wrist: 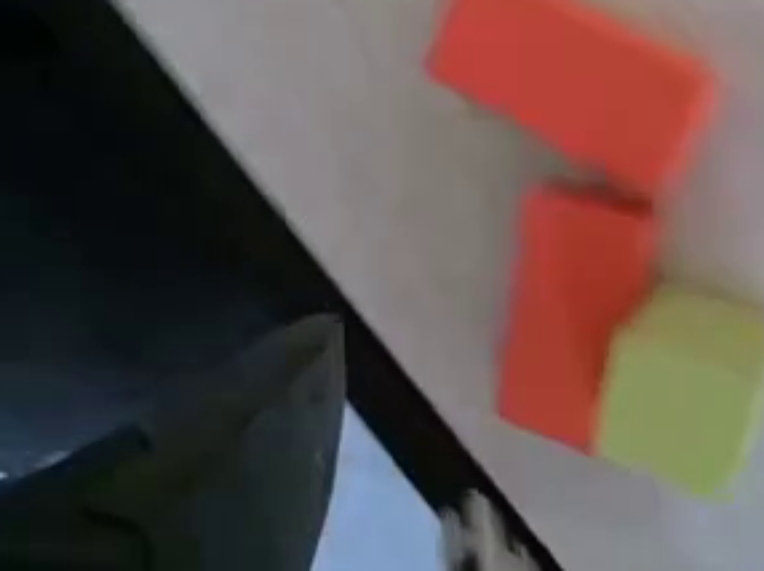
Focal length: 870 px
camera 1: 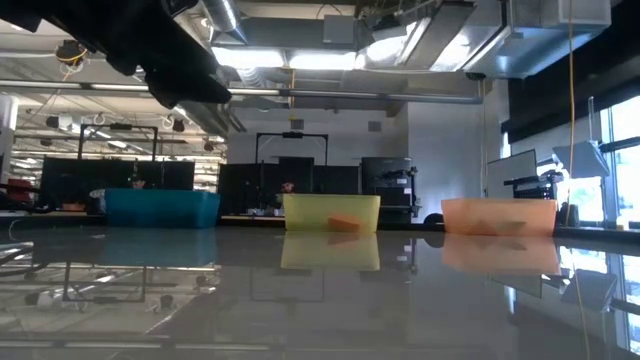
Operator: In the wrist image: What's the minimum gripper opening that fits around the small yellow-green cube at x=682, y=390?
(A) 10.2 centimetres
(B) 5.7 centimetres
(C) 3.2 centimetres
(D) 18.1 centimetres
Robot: C
